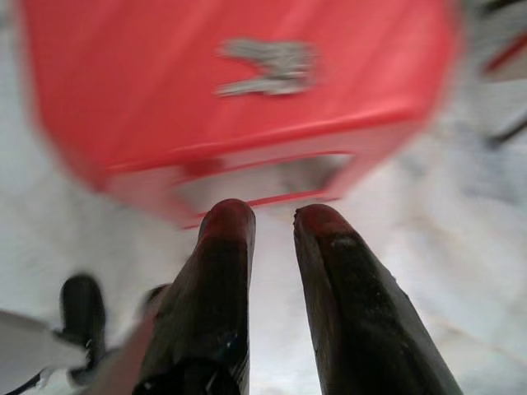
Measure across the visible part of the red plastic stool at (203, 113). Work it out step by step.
Actual span ~ 24.4 cm
Edge pixels: (39, 113), (430, 113)
Apparent span = 430 - 39 = 391 px
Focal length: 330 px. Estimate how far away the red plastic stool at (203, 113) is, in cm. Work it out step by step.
Distance = focal length * actual span / apparent span = 330 * 24.4 / 391 = 20.6 cm
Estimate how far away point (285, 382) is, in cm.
62.2
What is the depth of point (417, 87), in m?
0.208
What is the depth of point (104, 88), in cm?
20.5
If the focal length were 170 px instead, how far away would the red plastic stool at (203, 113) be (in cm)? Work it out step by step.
Distance = focal length * actual span / apparent span = 170 * 24.4 / 391 = 10.6 cm
